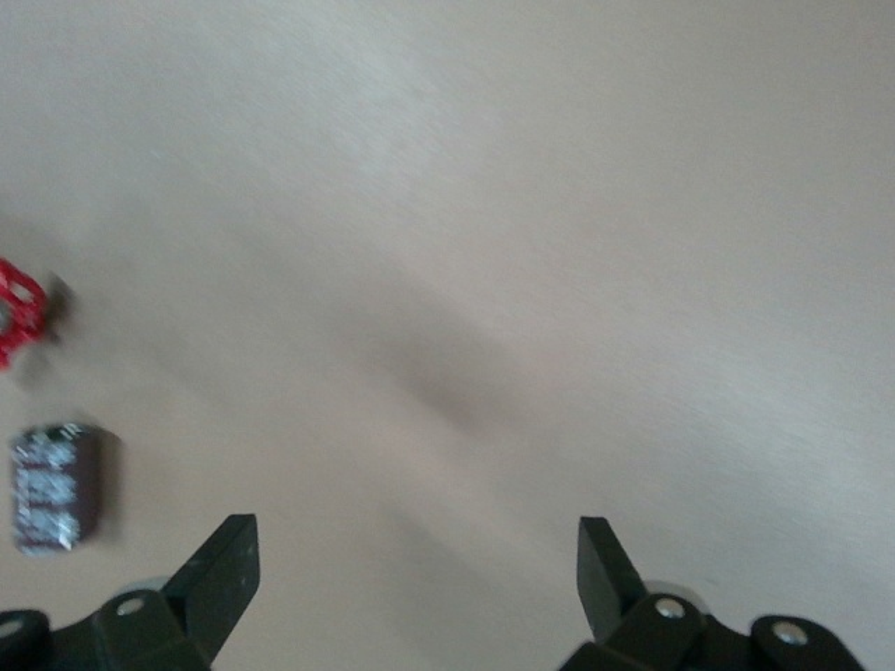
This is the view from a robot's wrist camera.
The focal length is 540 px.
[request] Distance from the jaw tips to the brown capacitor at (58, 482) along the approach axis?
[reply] About 0.051 m.
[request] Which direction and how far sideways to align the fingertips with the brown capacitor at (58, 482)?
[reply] Left by 0.148 m.
